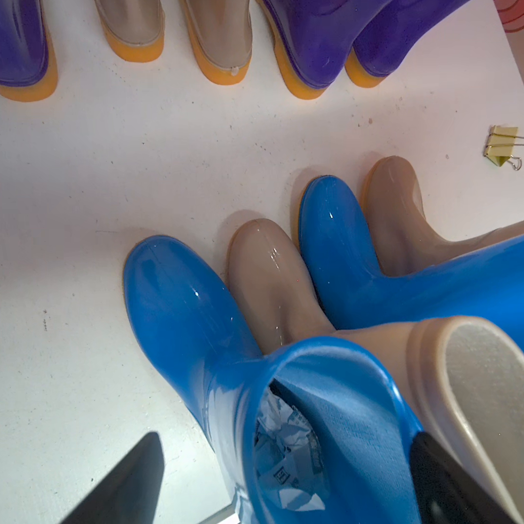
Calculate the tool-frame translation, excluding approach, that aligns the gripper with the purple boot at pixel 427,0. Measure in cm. right by 14.1 cm and up by 16.2 cm
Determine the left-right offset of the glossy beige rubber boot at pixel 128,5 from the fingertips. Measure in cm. left by 13.3 cm
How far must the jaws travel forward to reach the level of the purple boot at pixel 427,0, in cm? approx. 33.6 cm
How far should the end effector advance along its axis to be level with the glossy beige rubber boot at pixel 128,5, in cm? approx. 28.0 cm
